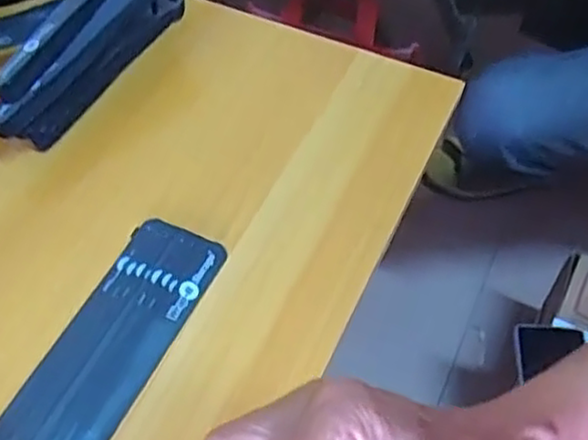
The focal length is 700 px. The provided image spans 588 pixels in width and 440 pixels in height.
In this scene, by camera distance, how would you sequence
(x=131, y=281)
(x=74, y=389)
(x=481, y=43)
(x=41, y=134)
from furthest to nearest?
(x=481, y=43) → (x=41, y=134) → (x=131, y=281) → (x=74, y=389)

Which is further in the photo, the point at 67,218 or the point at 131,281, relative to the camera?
the point at 67,218

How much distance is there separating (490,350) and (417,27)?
622 millimetres

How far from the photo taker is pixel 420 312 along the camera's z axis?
39.16 inches

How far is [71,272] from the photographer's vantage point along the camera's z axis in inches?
20.28

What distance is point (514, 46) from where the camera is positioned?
1.289 metres

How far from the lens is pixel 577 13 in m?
1.133

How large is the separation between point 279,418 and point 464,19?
44.48 inches

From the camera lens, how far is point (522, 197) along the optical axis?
107.1 cm

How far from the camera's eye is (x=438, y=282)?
1.020 metres

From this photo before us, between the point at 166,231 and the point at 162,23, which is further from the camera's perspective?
the point at 162,23

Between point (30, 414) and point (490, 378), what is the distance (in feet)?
2.321

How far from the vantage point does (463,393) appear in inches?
38.04

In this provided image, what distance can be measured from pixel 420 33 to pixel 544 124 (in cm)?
63.5

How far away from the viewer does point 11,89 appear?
51.5 centimetres

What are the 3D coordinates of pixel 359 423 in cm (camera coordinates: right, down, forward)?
(2.3, 7.3, 24.9)

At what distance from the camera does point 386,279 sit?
3.297 feet

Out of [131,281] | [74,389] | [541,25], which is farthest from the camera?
[541,25]

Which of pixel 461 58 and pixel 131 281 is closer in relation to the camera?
pixel 131 281

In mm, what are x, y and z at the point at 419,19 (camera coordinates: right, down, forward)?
(227, -362, 1281)

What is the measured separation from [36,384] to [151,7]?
0.337 metres

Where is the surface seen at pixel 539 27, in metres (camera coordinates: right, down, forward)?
(0.406, -0.318, 1.180)

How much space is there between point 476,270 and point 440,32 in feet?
1.597
